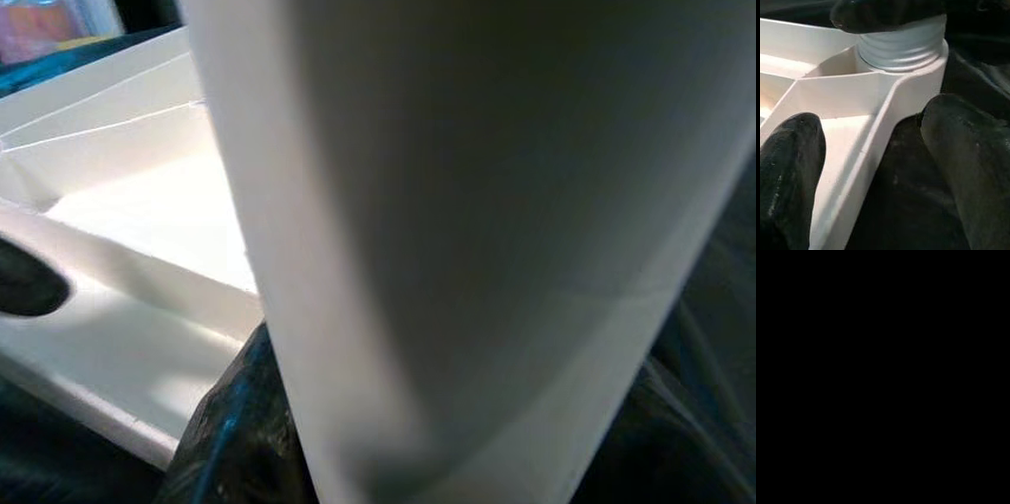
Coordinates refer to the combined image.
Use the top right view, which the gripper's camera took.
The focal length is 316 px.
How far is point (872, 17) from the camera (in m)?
0.144
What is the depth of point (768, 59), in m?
0.228
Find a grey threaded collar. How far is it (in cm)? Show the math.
Pixel: (900, 52)
Endpoints: (861, 58), (944, 38)
Size in the image = √((944 - 861)² + (58 - 38)²) = 85 px
Physical size ≈ 4.6 cm
Depth = focal length × physical size / size in the image = 316 × 4.6 / 85 = 17.1 cm
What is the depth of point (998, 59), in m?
0.205
